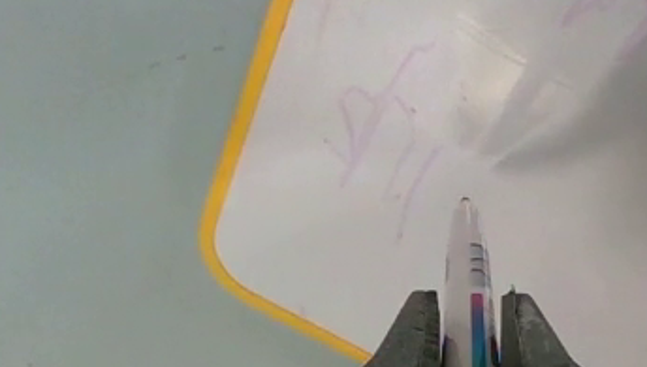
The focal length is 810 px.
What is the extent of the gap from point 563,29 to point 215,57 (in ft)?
0.578

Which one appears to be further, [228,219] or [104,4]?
[104,4]

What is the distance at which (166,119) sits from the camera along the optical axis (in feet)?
1.151

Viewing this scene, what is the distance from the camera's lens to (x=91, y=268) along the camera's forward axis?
0.339 metres

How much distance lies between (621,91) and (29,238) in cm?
23.7

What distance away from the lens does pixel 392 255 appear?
285 mm

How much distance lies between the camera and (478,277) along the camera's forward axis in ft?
0.467

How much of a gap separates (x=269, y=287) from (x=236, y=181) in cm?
4.6

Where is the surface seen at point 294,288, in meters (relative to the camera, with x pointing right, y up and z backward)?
(-0.010, -0.040, -0.310)

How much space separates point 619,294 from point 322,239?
0.106 metres

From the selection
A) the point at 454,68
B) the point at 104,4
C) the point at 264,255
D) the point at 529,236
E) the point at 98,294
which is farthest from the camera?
the point at 104,4

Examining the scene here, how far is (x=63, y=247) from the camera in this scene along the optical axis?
0.341 meters

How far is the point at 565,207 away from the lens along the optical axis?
0.247 meters

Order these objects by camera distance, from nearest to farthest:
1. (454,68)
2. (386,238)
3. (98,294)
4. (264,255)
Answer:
(454,68), (386,238), (264,255), (98,294)

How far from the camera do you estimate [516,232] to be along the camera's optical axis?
0.261 meters

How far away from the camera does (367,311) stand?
0.998 ft

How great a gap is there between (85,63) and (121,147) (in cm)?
3.9

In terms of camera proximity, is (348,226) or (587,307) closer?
(587,307)

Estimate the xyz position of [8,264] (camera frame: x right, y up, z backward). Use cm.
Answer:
(-12.0, -3.2, -34.1)

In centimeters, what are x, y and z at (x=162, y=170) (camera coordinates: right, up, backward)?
(-6.3, 0.5, -34.7)

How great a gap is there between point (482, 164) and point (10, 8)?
21.7 centimetres

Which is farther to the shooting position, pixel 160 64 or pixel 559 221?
pixel 160 64

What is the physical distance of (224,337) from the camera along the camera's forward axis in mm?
331
